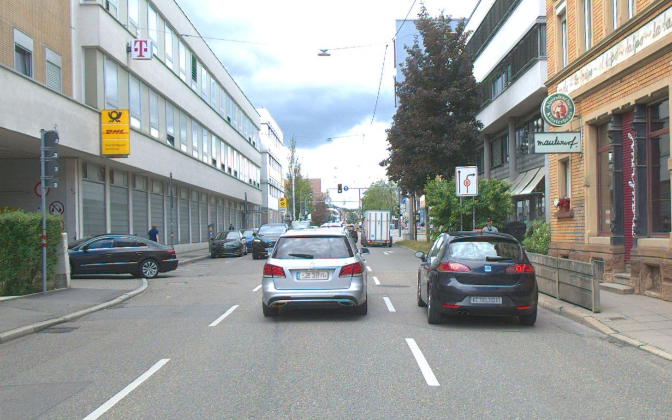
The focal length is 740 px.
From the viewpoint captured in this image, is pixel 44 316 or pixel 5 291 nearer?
pixel 44 316

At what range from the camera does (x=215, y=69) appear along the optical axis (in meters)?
54.4

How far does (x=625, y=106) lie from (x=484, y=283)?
6.57 m

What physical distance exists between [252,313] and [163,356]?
13.9 feet

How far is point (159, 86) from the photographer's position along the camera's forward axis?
37.7 metres

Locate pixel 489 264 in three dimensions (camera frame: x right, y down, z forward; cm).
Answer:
(231, 78, 1106)

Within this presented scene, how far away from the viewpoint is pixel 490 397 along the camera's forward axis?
6.78m

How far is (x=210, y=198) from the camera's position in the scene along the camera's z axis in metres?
56.1

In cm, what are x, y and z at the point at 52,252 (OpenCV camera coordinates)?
(-700, 100, 1872)

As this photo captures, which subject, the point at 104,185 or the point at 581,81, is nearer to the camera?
the point at 581,81

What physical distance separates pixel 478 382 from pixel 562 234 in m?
13.6

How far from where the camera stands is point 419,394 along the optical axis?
6.88 m

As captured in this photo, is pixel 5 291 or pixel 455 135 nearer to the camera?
pixel 5 291

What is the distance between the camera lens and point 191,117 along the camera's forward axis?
4590cm

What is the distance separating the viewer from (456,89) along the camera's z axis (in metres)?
37.3

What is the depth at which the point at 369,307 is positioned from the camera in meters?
12.9

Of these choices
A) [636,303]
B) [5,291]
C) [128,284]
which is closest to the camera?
[636,303]

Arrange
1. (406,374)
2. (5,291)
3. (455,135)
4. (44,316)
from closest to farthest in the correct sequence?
(406,374) → (44,316) → (5,291) → (455,135)

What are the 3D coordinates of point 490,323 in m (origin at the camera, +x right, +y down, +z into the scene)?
(2.43, 1.71, 11.64)

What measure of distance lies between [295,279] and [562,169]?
9464mm

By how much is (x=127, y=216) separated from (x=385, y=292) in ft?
68.6

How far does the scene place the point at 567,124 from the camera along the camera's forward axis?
18176 mm

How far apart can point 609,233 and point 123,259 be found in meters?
15.2
